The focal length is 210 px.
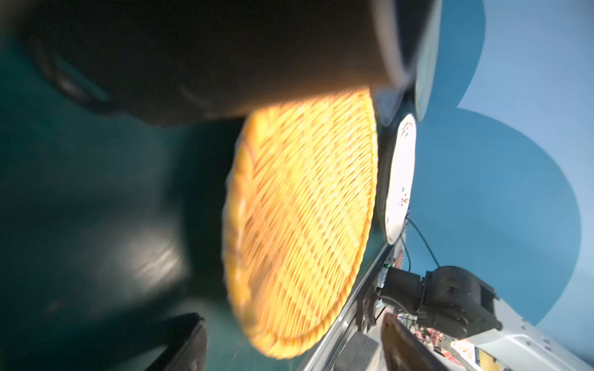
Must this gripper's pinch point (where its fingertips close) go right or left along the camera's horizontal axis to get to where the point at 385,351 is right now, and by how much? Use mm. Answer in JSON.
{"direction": "right", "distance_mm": 40}

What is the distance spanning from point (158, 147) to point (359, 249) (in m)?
0.189

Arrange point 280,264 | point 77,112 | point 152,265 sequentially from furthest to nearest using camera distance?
point 280,264
point 152,265
point 77,112

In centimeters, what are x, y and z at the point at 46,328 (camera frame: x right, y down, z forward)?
(-6.4, 2.9, 5.4)

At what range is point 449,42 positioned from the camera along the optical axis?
0.486 metres

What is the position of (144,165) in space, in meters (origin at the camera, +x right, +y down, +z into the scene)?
(-0.047, -0.012, 0.066)

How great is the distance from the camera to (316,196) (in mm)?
146

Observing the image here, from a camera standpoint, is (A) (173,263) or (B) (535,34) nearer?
(A) (173,263)

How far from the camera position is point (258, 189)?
0.091 metres

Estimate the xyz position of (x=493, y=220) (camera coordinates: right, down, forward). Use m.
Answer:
(0.496, 0.033, 0.513)

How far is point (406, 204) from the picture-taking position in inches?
17.25

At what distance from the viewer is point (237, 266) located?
7.7 centimetres

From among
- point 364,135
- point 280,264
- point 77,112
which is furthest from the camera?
point 364,135

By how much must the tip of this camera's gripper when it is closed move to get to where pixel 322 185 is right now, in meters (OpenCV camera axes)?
(0.022, -0.063, 0.055)

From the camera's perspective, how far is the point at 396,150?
12.06 inches

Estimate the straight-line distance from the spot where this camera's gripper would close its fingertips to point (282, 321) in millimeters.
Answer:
30

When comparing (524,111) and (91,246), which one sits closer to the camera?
(91,246)

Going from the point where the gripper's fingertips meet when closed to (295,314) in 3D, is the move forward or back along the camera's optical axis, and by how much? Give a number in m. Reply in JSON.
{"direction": "forward", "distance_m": 0.041}

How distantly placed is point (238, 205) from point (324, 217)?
3.78 inches

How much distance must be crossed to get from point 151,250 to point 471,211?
688 mm

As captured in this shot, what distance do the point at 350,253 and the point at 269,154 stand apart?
13.9 cm

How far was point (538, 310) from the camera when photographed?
0.499 metres

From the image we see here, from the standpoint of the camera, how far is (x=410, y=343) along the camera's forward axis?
0.075m

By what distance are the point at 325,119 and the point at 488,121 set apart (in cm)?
56.7

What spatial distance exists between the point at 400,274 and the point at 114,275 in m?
0.391

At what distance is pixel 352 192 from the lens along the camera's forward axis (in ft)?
0.616

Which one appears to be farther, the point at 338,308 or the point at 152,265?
the point at 338,308
